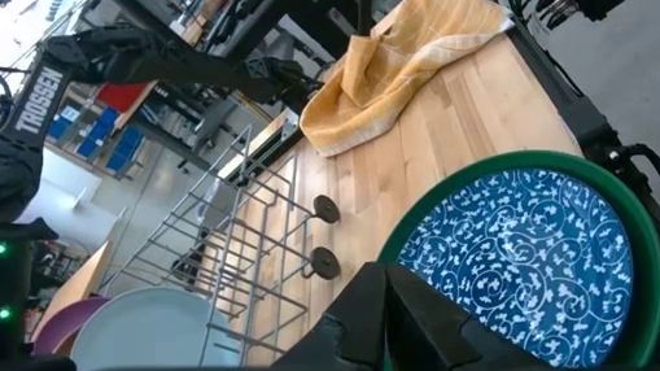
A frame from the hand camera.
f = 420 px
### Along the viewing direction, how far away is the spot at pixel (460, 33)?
59.8 cm or so.

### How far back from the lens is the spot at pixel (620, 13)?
Close to 149.4 cm.

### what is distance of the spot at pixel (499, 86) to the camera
About 50.0 cm from the camera.

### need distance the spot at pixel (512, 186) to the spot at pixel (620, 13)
Around 155.2 cm.

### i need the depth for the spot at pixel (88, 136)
555.9 cm.

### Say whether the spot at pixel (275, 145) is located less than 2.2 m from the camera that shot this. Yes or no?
Yes

